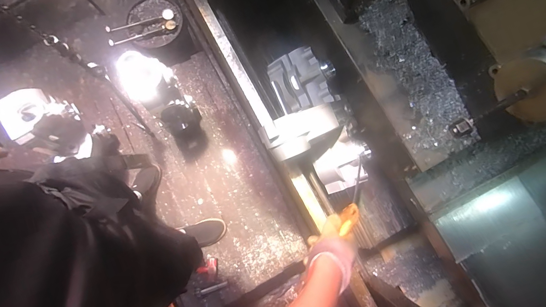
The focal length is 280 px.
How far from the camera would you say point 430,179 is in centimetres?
85.1

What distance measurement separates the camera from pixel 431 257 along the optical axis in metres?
1.22

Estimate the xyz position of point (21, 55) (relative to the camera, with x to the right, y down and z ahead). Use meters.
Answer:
(-1.469, -0.574, 1.638)

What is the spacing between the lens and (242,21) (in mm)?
1242

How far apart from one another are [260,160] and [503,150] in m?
0.93

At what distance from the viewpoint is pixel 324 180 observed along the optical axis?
2.895 ft

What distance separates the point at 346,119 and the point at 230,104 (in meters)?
0.71

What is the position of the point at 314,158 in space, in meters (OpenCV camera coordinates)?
(0.127, 0.015, 0.862)

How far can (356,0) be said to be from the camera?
2.493ft

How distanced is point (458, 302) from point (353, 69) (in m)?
1.10

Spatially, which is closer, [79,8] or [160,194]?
[160,194]

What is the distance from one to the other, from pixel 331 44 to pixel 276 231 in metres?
0.86

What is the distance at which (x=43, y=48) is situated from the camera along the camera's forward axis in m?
1.64

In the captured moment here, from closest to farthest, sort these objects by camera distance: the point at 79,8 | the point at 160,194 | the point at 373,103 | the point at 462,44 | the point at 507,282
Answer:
1. the point at 462,44
2. the point at 373,103
3. the point at 507,282
4. the point at 160,194
5. the point at 79,8

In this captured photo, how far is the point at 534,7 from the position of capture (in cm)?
53.4

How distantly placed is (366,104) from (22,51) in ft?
6.42

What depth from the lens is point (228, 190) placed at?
4.428ft

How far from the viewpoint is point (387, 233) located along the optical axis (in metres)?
1.05

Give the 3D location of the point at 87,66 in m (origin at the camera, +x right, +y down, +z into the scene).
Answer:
(-0.621, -0.292, 0.941)

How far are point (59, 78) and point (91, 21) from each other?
0.39m

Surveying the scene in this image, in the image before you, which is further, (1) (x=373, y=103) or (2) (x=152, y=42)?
(2) (x=152, y=42)

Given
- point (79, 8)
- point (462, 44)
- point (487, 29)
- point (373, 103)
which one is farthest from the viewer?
point (79, 8)

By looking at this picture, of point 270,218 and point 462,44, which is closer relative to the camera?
point 462,44
